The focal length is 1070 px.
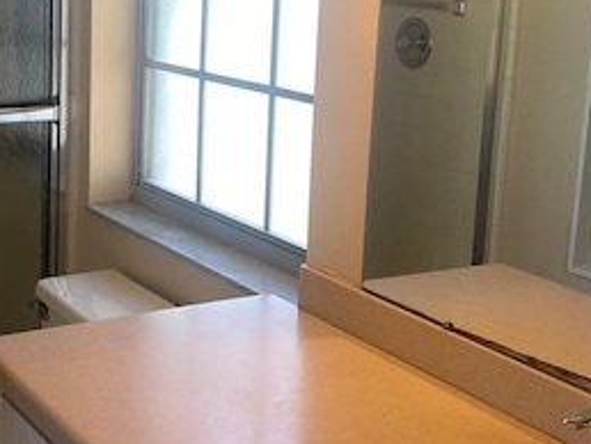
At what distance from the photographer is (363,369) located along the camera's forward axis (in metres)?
1.63

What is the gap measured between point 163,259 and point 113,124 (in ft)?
1.57

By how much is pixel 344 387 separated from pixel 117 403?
1.08 ft

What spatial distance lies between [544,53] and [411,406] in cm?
52

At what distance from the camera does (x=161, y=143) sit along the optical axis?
2.72m

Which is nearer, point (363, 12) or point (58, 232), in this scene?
point (363, 12)

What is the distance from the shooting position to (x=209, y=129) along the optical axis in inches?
100

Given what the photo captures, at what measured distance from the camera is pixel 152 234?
2477mm

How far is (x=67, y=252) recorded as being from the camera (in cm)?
280

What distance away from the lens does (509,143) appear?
1.55 m

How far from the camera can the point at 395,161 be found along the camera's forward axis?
1.75 metres

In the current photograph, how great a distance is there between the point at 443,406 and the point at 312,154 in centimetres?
58

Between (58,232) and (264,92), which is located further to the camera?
(58,232)

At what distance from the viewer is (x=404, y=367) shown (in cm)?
166

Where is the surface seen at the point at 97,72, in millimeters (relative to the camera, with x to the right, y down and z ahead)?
(-502, -380, 2654)

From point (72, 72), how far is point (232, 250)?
69 centimetres

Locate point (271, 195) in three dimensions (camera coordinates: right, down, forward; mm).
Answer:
(-55, -59, 2367)

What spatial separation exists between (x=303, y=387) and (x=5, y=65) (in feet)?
4.85

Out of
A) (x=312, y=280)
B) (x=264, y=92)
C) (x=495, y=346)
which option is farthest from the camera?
(x=264, y=92)

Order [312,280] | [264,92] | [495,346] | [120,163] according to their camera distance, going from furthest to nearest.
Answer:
[120,163] → [264,92] → [312,280] → [495,346]

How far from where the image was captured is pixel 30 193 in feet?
9.13

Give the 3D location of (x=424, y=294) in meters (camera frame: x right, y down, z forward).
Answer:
(0.20, 0.11, 1.68)
